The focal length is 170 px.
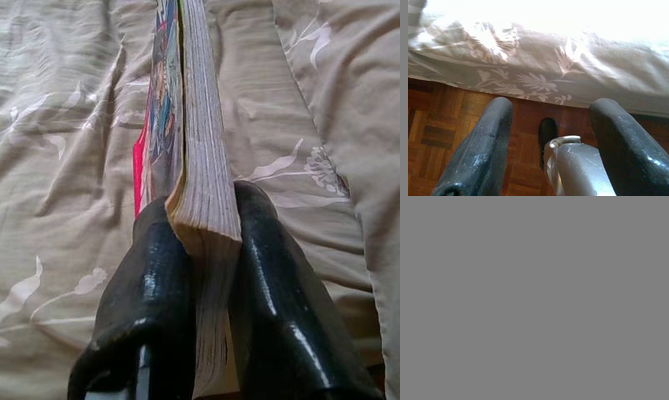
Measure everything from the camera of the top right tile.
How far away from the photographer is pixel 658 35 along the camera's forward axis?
0.797 ft

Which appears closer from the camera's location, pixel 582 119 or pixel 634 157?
pixel 634 157

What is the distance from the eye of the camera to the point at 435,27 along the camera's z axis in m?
0.257

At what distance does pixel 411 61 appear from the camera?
286 mm

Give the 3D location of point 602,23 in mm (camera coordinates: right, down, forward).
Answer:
(96, -114, 247)

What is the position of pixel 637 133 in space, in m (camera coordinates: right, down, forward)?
(0.039, 0.014, 0.064)

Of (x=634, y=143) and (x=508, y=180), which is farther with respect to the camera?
(x=508, y=180)

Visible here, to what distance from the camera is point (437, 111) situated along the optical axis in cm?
69.1

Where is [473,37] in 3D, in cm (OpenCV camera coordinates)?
(-10.3, -9.6, 25.6)

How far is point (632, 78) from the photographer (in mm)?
256

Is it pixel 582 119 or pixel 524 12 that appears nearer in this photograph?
pixel 524 12

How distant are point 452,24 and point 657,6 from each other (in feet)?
1.042

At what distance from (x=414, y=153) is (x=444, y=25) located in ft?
2.185

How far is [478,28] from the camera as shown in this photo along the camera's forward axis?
252 mm

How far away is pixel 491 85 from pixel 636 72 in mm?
280

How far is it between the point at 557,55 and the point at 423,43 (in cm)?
22.1

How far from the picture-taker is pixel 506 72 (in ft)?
0.957

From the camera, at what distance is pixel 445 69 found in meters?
0.305

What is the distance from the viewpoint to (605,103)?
0.091 m

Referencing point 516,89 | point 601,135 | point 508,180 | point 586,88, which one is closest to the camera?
point 601,135

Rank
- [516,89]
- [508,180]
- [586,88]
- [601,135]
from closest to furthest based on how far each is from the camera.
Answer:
[601,135], [586,88], [516,89], [508,180]

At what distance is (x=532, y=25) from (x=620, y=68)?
0.497 ft

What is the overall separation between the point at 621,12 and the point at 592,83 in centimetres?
11.5
